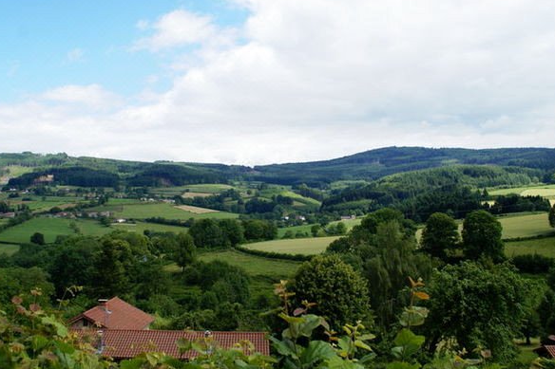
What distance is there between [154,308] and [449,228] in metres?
40.1

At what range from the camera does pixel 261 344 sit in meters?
23.9

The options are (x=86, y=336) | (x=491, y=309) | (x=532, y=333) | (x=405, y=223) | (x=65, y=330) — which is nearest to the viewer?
(x=65, y=330)

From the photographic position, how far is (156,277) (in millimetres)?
54587

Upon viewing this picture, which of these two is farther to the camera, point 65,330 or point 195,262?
point 195,262

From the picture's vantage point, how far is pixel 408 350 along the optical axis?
2.29m

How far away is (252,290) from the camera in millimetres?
52206

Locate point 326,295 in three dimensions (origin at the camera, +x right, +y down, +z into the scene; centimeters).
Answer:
(303, 696, 2897)

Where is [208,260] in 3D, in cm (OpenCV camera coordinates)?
(-1025, 1132, 6795)

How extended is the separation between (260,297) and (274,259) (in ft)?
67.8

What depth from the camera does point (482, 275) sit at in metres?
26.7

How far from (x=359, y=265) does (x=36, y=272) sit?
120 feet

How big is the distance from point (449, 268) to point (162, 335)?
17.4 metres

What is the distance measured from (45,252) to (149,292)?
2597cm

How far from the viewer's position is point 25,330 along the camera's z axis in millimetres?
2859

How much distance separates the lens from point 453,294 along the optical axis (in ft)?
83.9

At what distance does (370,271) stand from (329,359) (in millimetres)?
36883

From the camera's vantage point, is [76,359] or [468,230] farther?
[468,230]

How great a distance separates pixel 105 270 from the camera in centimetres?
5330

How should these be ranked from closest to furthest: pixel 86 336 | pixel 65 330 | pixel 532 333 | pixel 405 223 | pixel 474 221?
pixel 65 330
pixel 86 336
pixel 532 333
pixel 474 221
pixel 405 223

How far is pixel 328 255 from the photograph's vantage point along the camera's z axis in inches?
1251

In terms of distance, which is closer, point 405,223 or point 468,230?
point 468,230

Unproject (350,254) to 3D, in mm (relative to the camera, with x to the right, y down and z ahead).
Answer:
(8153, 7973, 52509)
